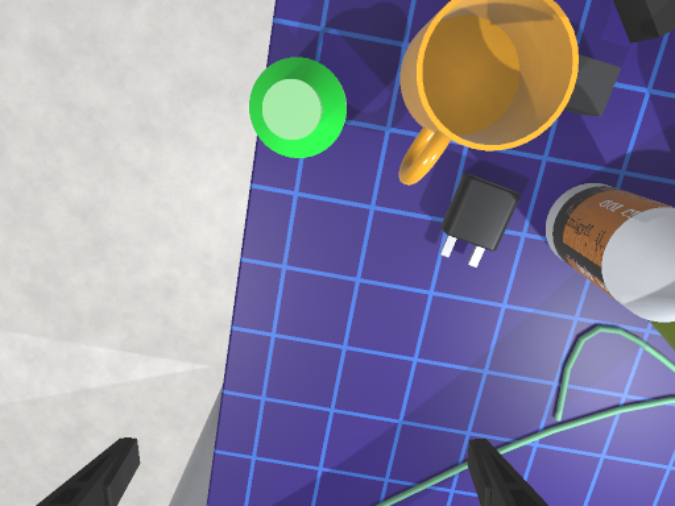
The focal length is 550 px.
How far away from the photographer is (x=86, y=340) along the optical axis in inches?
48.97

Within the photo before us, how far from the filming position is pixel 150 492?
4.426 ft

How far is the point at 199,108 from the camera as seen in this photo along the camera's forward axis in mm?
1102

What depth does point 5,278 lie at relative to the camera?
1.208 meters

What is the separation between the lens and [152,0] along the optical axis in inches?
41.35

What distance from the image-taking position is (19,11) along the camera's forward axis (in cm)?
106.0

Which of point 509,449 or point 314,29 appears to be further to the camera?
point 509,449

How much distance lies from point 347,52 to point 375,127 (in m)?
0.054

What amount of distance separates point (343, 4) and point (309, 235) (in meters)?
0.161

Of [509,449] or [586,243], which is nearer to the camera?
[586,243]

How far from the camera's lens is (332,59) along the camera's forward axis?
1.240 feet

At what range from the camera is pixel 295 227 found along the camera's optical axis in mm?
410

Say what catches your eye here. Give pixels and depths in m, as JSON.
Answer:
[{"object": "mug", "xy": [487, 77], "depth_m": 0.375}, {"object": "charger", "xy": [477, 215], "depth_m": 0.380}, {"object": "cube", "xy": [592, 87], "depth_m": 0.350}, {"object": "bottle", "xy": [297, 107], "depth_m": 0.278}]

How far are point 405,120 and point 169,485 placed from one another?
1250 mm

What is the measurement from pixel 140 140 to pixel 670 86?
0.982 metres

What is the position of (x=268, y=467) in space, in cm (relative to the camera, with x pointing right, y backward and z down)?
(-5.9, -46.6, 18.2)

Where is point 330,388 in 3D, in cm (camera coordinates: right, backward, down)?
(-0.6, -44.5, 10.9)

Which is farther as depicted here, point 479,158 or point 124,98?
point 124,98
